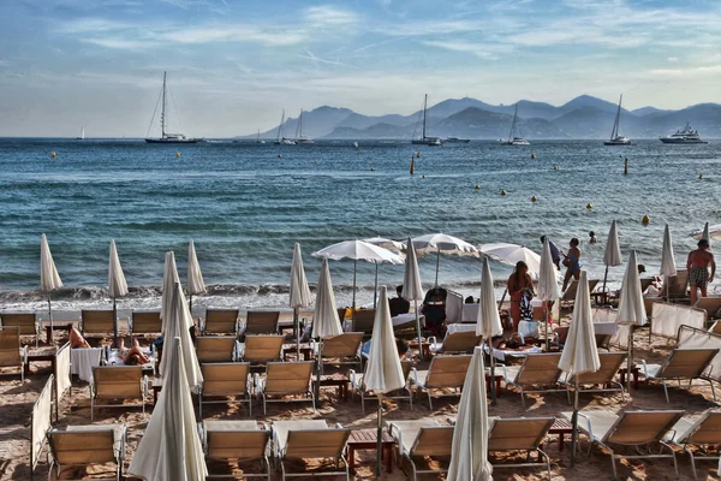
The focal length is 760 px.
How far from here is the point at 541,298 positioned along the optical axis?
43.1 ft

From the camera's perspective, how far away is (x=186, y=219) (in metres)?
39.9

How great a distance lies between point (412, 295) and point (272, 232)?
23.6 metres

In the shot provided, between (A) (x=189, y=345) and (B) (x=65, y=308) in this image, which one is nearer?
(A) (x=189, y=345)

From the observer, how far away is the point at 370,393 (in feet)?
34.7

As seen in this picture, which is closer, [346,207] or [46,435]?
[46,435]

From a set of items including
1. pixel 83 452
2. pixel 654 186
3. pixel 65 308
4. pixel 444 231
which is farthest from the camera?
pixel 654 186

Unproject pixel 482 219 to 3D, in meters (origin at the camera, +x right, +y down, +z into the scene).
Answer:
(6.51, -1.12, 40.84)

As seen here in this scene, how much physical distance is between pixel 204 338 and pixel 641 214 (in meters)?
35.5

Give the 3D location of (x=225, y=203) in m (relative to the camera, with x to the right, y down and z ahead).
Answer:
(-8.39, -2.27, 47.47)

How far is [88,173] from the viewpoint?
75750 mm

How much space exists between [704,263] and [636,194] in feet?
134

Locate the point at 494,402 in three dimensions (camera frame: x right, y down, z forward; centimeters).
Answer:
(183, 220, 1043)

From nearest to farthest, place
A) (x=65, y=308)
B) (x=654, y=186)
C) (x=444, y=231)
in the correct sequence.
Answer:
1. (x=65, y=308)
2. (x=444, y=231)
3. (x=654, y=186)

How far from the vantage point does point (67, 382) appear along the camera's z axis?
421 inches

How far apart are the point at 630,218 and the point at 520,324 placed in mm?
29293

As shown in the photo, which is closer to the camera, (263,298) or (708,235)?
(708,235)

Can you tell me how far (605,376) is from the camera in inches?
412

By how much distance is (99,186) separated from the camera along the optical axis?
196 feet

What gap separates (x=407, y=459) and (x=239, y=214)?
3464 cm

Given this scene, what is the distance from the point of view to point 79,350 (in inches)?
440

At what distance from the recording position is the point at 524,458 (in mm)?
8578

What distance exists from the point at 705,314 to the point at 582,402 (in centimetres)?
339
